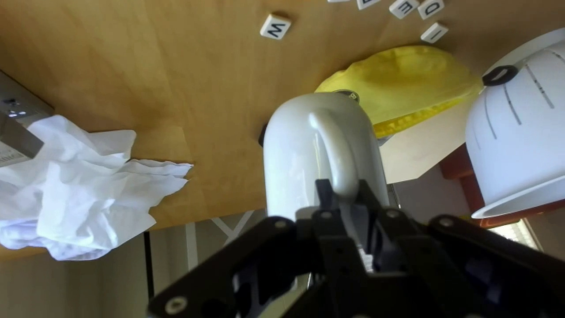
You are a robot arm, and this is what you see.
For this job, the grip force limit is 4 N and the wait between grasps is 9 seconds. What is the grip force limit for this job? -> The grip force limit is 4 N.
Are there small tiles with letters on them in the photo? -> Yes, there are a few small white tiles with letters on them.
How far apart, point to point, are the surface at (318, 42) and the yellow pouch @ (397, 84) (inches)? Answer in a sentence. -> That's roughly 3 in.
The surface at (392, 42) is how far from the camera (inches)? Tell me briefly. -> 12 in, roughly.
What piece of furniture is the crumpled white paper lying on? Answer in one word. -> Table
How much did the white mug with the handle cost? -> Can't tell from a photo.
